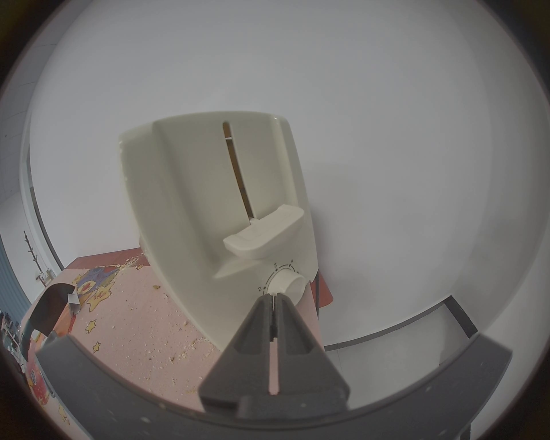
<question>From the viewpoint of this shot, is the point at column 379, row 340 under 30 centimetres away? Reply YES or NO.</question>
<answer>NO</answer>
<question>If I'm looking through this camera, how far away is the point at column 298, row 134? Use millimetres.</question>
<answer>233</answer>
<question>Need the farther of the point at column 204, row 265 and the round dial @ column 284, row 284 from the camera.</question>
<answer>round dial @ column 284, row 284</answer>
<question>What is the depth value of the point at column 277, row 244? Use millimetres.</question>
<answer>80</answer>
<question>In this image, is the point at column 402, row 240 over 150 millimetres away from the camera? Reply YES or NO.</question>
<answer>YES</answer>
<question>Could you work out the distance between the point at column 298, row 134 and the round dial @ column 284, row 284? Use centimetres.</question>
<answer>23.7</answer>
